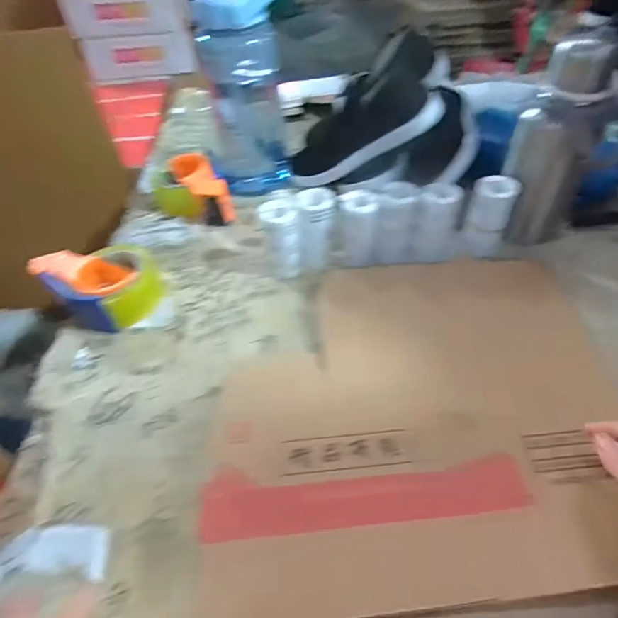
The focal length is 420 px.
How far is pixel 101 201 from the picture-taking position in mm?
1491

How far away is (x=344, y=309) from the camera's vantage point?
53.1 centimetres

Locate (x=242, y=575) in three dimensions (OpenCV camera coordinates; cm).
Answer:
(-5.6, 22.1, 34.8)

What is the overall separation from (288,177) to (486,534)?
57.2cm

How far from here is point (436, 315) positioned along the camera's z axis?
53.6 cm

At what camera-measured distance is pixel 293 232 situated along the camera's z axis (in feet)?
1.728

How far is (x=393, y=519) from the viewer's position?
38.1 cm

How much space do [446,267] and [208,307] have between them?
1.018ft

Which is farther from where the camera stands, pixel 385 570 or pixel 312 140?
pixel 312 140

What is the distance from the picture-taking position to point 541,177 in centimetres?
52.8

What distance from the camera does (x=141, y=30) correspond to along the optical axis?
1301mm

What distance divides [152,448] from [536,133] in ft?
1.828

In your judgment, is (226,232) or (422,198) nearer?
(422,198)

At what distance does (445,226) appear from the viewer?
21.29 inches

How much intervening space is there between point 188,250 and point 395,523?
0.444 meters

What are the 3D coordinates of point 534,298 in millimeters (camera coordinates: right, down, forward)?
(271, -12, 504)

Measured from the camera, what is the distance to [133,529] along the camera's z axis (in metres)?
0.370

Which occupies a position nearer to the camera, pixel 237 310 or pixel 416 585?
pixel 416 585

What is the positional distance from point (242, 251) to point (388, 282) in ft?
0.703

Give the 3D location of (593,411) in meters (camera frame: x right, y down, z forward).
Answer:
(0.303, 0.109, 0.447)

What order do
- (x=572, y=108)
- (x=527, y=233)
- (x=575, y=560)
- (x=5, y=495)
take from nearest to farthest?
1. (x=575, y=560)
2. (x=5, y=495)
3. (x=572, y=108)
4. (x=527, y=233)

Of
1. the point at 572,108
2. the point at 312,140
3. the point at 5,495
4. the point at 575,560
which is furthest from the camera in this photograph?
the point at 312,140

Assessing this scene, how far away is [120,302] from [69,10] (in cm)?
121.7
